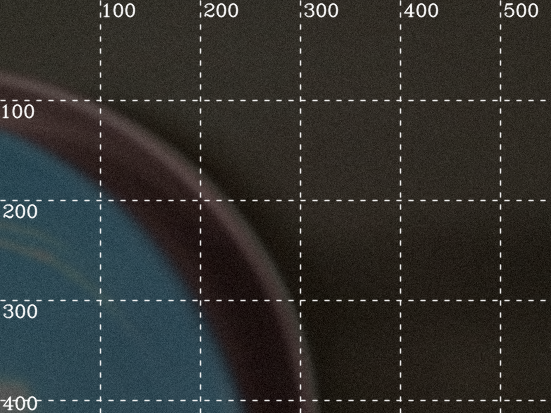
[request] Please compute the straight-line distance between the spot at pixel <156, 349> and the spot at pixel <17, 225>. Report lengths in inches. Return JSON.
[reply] {"result_in": 1.6}
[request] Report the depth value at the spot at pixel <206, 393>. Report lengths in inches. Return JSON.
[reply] {"result_in": 5.7}
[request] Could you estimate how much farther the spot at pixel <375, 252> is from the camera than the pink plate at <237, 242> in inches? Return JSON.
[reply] {"result_in": 2.0}
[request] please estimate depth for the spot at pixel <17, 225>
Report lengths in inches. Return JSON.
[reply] {"result_in": 6.3}
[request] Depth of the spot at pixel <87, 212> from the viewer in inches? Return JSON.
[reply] {"result_in": 6.1}
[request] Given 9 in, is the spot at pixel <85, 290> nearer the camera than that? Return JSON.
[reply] {"result": true}
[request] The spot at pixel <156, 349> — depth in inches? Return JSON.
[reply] {"result_in": 6.0}
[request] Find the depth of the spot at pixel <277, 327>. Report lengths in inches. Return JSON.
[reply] {"result_in": 6.4}
